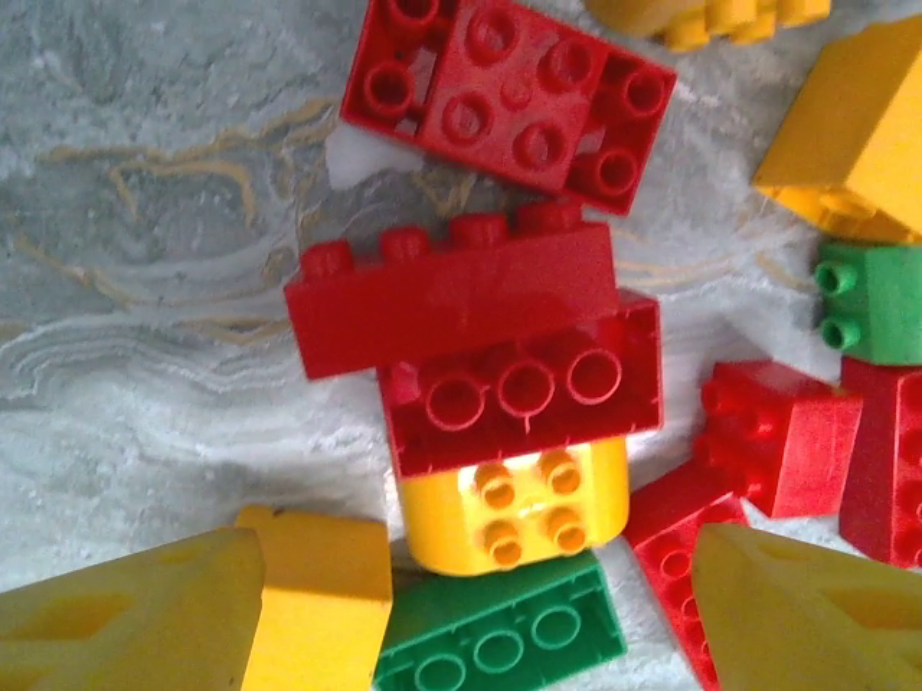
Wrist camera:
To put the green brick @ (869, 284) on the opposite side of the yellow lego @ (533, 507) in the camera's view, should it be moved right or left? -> Left.
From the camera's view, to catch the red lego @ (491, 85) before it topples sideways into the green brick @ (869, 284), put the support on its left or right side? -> Right.
